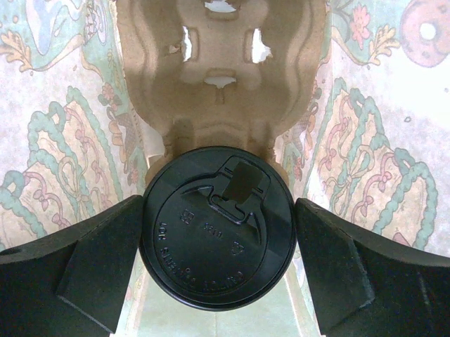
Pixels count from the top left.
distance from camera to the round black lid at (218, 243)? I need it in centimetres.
It's roughly 13.5 centimetres from the lens.
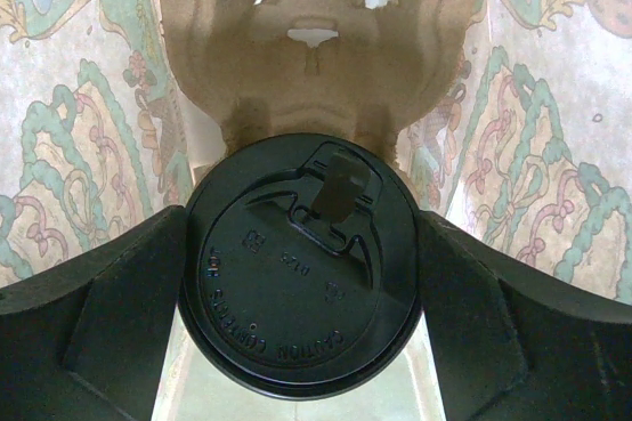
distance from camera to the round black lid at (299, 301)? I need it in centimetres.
It's roughly 13.7 centimetres from the lens.
